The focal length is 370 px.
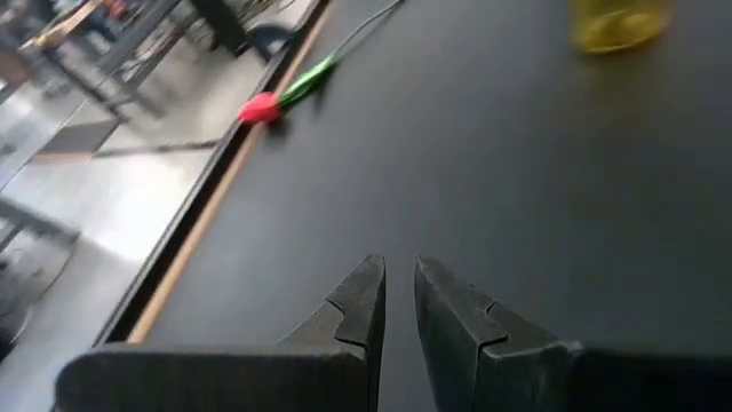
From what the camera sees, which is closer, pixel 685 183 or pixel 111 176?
pixel 685 183

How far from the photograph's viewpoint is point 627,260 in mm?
207

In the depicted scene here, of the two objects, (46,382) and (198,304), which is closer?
(198,304)

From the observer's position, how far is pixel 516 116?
0.300 metres

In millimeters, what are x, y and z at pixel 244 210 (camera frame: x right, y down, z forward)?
(-131, 1, 392)

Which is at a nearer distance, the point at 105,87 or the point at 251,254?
the point at 251,254

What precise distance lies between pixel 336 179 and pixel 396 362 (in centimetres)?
18.0

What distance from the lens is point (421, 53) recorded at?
1.336 feet

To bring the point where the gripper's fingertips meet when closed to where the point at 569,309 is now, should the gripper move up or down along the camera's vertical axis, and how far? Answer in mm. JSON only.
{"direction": "down", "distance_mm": 37}

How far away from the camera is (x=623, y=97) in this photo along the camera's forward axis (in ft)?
0.867

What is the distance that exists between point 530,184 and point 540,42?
0.520 feet

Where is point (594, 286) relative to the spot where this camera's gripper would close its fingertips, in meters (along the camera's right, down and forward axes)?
(0.117, 0.024, 0.097)

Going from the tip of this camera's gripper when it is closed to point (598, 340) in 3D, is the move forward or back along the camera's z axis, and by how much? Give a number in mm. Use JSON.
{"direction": "forward", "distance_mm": 82}

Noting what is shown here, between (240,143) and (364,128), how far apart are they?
0.178m

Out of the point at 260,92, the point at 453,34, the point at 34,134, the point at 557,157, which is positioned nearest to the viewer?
the point at 557,157

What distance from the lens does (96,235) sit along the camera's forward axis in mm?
2546

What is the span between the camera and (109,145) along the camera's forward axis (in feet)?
11.149

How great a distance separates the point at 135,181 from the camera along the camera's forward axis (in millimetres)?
2745

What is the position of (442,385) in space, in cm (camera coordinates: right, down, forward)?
(1.6, 3.9, 8.1)

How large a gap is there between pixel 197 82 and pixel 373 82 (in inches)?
133.21

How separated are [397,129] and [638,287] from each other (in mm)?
229

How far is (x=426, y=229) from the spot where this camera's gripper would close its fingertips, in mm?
171

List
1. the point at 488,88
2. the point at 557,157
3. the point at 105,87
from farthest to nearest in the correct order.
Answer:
the point at 105,87, the point at 488,88, the point at 557,157

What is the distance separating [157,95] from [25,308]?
206.3 centimetres

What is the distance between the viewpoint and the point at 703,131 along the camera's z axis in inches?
8.94

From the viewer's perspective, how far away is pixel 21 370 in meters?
2.048

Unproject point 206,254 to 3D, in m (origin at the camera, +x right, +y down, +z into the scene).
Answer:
(-0.166, 0.046, 0.378)
